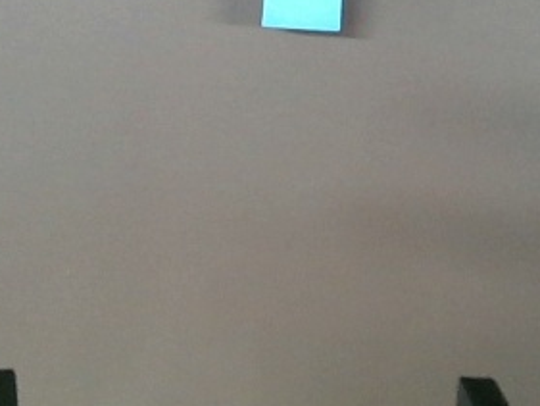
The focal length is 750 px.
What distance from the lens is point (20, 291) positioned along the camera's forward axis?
0.685m

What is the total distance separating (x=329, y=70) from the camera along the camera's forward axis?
0.612 meters

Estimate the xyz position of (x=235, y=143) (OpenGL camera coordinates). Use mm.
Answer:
(-29, 51, -634)

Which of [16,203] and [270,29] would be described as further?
[16,203]

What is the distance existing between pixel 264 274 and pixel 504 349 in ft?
0.741

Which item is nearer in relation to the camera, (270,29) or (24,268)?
(270,29)

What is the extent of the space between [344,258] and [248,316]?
102 mm

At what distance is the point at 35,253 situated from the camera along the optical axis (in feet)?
2.208

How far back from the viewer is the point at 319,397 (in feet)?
2.298

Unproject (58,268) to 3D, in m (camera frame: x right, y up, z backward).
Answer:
(-0.189, -0.057, -0.676)

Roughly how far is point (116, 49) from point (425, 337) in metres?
0.370

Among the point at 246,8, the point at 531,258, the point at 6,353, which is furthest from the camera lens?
the point at 6,353

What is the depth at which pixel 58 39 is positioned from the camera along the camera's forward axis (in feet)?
2.020

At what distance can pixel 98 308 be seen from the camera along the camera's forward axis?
27.00 inches

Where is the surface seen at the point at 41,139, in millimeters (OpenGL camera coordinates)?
(-197, 55, -642)

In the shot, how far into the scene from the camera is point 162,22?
1.990 ft

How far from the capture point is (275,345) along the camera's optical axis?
687 mm

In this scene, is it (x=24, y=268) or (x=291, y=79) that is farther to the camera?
(x=24, y=268)

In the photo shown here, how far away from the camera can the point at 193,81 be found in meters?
0.620

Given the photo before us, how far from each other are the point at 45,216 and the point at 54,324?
103mm

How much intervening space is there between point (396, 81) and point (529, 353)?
0.900ft

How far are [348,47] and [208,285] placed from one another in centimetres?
24.4

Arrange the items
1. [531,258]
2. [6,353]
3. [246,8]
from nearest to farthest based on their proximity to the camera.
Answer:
[246,8], [531,258], [6,353]
